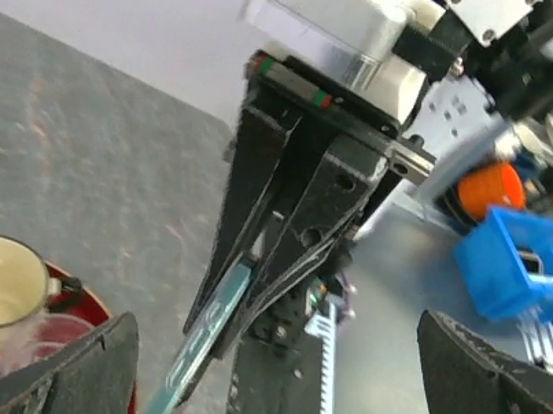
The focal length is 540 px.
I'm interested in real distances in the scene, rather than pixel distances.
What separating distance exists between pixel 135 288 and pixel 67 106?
27.5 cm

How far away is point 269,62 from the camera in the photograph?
19.8 centimetres

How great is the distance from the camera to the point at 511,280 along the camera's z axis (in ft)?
2.647

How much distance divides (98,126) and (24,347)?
1.167 feet

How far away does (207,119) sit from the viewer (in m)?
0.832

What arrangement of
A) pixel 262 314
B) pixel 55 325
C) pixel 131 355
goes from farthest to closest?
pixel 262 314
pixel 55 325
pixel 131 355

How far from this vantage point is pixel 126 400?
13.5 cm

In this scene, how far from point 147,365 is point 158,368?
0.039 ft

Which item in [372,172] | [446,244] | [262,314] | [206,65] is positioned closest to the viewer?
[372,172]

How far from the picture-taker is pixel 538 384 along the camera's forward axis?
0.089 meters

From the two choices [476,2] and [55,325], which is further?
[55,325]

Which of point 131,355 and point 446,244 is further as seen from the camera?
point 446,244

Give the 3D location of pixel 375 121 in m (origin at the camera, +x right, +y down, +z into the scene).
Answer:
(0.036, -0.031, 0.198)

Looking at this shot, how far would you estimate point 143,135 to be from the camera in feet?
2.448

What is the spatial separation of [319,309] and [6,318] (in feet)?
1.232

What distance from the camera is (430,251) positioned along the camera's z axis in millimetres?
905

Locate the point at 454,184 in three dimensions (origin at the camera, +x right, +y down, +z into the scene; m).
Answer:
(0.322, -0.040, 0.974)

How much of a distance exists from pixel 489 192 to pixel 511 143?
0.312 ft

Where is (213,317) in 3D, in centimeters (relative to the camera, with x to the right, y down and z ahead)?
(-2.6, 4.5, 21.6)

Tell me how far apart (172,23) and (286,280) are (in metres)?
0.647

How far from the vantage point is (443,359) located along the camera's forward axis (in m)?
0.121

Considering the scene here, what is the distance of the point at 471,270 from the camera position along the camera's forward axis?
2.909 feet

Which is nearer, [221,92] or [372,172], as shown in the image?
[372,172]
